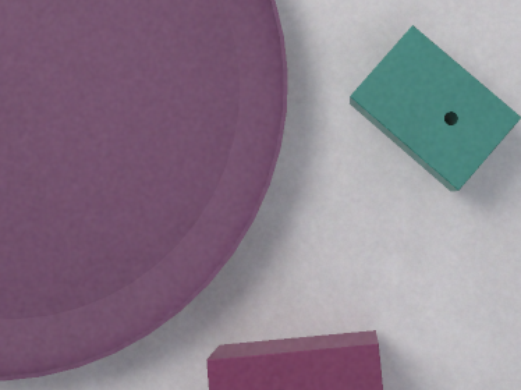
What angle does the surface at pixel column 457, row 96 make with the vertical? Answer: 90°
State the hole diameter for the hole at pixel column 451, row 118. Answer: 6 millimetres
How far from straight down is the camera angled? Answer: 7°
